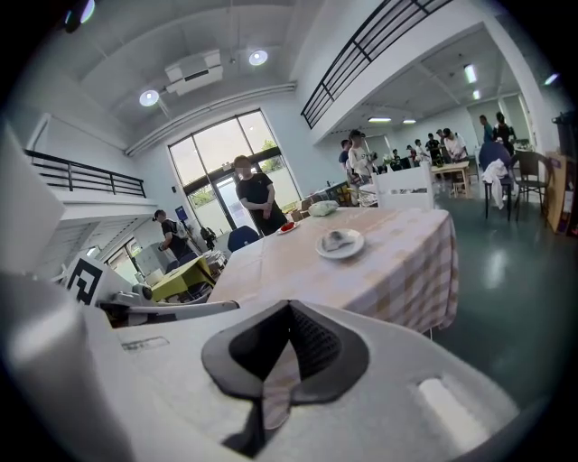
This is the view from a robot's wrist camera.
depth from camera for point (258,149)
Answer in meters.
3.997
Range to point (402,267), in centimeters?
19.0
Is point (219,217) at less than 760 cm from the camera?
yes
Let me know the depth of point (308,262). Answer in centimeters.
33.6
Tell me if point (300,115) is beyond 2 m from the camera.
yes
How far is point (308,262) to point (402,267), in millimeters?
207
